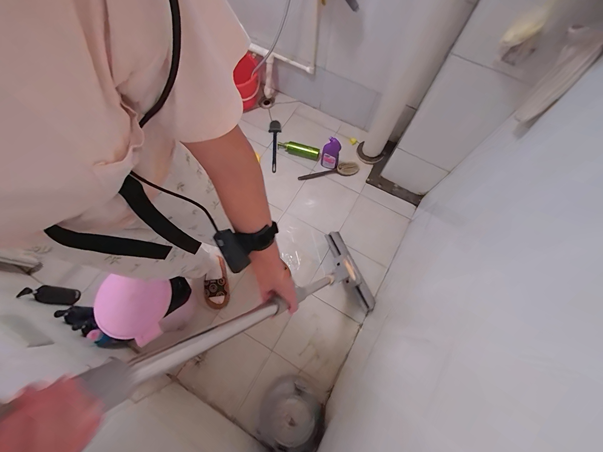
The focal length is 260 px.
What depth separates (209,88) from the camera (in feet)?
0.746

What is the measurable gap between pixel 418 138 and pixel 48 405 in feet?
4.609

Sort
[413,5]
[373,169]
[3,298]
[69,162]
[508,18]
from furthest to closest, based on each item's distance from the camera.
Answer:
[373,169] > [3,298] > [413,5] > [508,18] > [69,162]

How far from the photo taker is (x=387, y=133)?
4.578ft

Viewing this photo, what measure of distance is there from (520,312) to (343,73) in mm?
1277

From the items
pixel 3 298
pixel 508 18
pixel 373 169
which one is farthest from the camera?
pixel 373 169

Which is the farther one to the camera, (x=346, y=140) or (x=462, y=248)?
(x=346, y=140)

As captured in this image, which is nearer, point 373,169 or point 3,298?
point 3,298

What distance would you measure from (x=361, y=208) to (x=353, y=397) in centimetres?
87.4

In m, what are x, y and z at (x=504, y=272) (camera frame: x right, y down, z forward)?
(0.796, 0.184, 1.010)

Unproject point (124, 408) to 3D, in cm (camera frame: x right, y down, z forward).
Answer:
(-53.1, 54.8, 77.3)

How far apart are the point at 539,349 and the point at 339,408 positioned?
2.513 ft

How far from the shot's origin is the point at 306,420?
901 mm

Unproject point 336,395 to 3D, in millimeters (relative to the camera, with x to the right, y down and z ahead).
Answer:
(146, 717, 1088)

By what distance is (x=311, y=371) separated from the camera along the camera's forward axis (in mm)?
1146

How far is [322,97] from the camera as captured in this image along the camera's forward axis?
4.824 ft

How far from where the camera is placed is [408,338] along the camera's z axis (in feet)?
3.770

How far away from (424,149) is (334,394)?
1171 mm

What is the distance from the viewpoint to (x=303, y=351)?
118.4cm

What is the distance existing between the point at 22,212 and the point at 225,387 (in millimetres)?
1117

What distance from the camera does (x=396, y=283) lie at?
4.126 ft

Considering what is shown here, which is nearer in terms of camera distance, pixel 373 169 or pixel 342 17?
pixel 342 17

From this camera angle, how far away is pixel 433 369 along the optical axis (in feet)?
3.471
